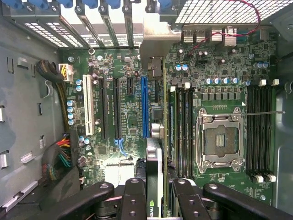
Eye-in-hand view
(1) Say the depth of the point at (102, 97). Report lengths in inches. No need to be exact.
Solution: 10 inches.
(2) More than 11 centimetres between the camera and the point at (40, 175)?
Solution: Yep.
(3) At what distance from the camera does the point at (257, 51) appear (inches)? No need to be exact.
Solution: 11 inches.
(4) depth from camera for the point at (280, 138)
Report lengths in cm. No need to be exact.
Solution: 28 centimetres.
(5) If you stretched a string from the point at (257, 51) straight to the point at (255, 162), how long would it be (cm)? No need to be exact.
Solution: 17 centimetres.
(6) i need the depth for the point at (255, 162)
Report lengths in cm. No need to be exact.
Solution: 28 centimetres.
